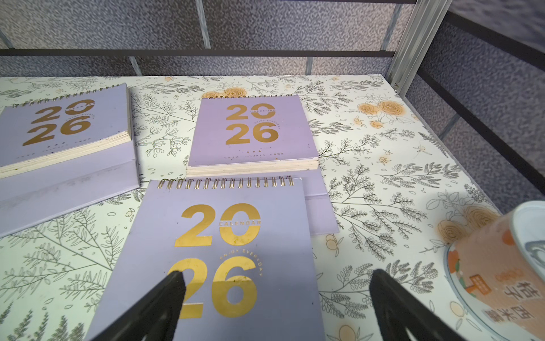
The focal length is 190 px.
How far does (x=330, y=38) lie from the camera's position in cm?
39.0

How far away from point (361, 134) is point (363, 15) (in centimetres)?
25.5

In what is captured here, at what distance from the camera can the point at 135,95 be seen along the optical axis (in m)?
0.324

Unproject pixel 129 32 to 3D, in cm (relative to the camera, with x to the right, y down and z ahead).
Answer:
(-27.8, -24.7, 36.2)

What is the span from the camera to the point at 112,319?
0.411 feet

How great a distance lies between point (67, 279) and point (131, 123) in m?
0.184

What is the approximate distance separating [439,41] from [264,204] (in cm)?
43.6

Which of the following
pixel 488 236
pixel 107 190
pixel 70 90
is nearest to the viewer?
pixel 488 236

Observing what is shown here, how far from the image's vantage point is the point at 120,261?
0.148 meters

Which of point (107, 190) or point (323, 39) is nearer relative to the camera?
point (107, 190)

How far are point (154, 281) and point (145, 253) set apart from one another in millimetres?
24

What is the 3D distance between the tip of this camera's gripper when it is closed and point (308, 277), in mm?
54

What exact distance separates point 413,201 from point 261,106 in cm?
22.1

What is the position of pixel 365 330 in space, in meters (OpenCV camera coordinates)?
(0.063, 0.103, 0.132)

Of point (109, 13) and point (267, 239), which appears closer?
point (267, 239)

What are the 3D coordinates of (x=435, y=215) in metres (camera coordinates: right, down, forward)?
(0.163, 0.041, 0.193)

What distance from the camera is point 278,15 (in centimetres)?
35.9

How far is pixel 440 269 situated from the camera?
16.1 cm

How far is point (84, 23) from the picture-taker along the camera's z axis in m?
0.349

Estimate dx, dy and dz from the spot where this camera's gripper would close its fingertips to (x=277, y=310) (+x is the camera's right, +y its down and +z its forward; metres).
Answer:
(0.001, 0.036, 0.032)

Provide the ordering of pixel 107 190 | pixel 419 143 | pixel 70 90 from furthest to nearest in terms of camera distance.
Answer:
pixel 70 90
pixel 419 143
pixel 107 190

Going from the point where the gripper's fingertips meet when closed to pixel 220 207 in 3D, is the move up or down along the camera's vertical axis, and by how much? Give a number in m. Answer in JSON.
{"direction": "up", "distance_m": 0.020}

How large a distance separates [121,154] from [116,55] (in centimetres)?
29.0

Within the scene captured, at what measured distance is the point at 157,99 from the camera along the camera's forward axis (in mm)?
316

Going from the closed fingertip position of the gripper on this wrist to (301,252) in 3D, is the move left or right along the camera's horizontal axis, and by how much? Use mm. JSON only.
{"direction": "right", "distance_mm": 20}

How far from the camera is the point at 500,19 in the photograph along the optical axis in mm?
256
